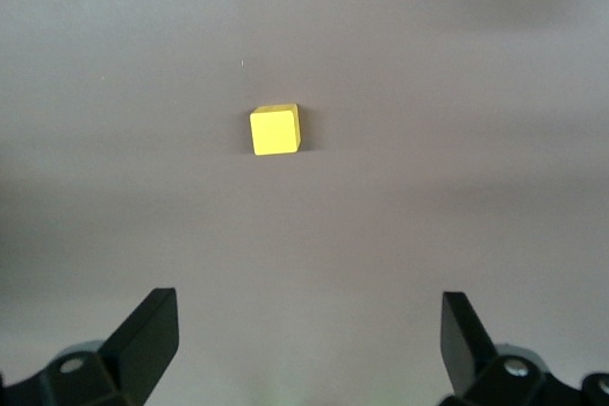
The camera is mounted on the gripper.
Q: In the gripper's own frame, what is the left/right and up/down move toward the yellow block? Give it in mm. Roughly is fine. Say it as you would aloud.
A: Left: sixty-three millimetres and up: thirty-five millimetres.
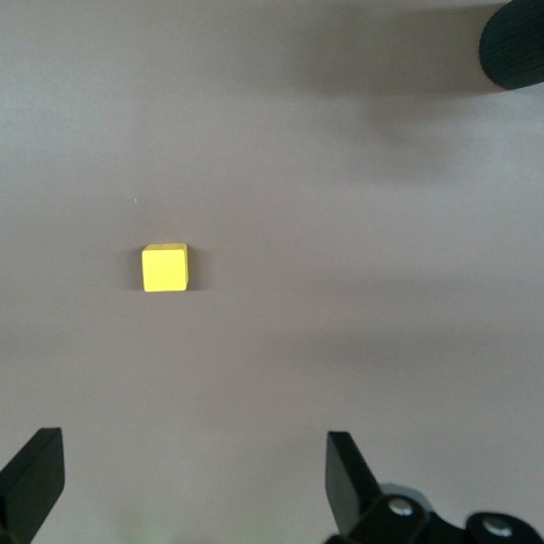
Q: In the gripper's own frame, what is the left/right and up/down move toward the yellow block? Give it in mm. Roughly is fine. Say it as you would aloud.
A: Left: sixty-one millimetres and up: forty-one millimetres.
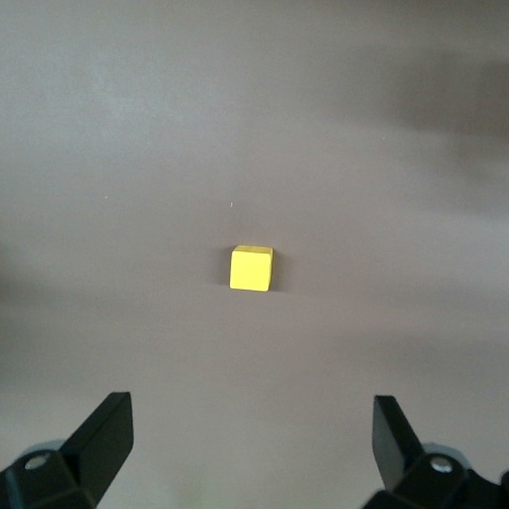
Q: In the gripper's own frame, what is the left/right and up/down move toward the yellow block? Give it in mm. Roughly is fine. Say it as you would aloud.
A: Left: twenty-six millimetres and up: thirteen millimetres.
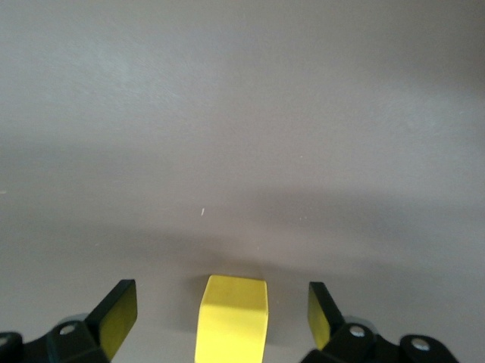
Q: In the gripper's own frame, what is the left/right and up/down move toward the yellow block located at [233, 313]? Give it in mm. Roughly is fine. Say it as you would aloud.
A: Right: three millimetres and down: thirty-seven millimetres.
